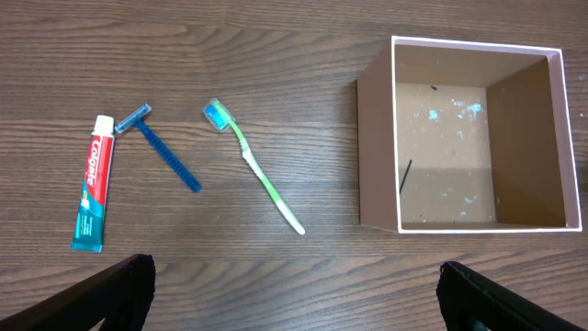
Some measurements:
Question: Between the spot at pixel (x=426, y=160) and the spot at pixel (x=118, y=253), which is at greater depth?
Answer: The spot at pixel (x=426, y=160)

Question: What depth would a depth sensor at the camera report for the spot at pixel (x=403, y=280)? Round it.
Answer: 36 cm

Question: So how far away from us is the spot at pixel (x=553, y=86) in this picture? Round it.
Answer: 31 cm

